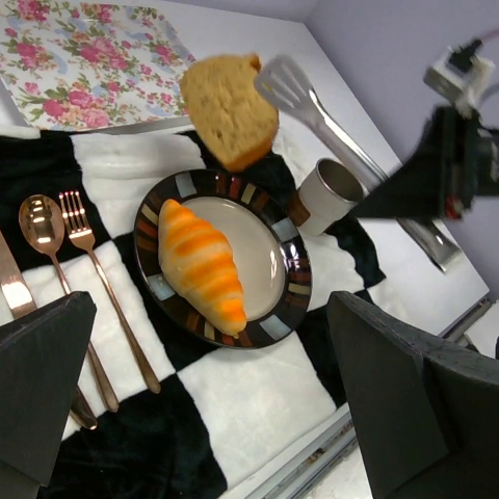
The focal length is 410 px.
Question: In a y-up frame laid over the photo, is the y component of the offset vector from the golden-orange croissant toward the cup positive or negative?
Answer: Positive.

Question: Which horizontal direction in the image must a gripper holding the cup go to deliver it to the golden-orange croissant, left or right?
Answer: Left.

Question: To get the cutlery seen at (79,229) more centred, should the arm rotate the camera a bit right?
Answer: No.

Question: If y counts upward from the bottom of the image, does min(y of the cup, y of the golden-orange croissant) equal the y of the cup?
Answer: No.

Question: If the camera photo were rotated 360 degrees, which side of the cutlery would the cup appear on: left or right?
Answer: Right.

